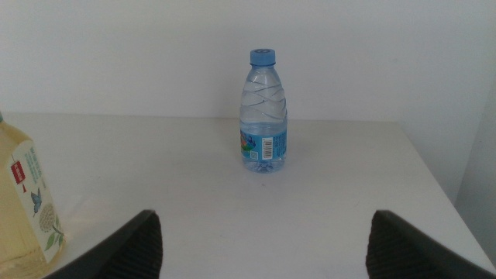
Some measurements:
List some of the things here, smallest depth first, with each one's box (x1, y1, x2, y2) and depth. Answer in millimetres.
yellow plastic bottle: [0, 113, 64, 279]; 318 mm
clear plastic water bottle: [239, 49, 288, 173]; 458 mm

